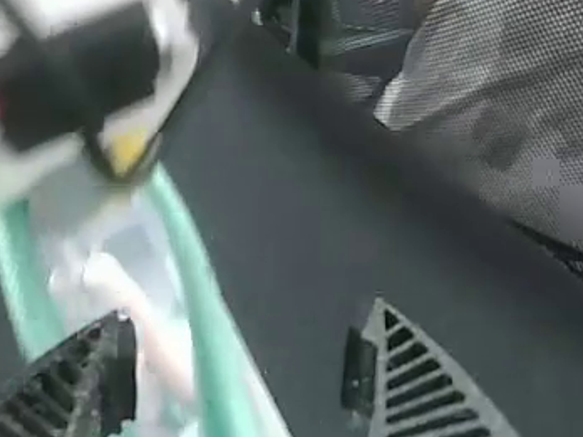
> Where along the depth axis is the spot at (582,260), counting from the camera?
616mm
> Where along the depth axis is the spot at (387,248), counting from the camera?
490mm
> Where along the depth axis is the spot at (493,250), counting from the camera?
520mm
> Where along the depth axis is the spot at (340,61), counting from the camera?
704mm
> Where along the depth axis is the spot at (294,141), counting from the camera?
553mm
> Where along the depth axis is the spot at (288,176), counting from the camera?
520mm
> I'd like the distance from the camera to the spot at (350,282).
456mm
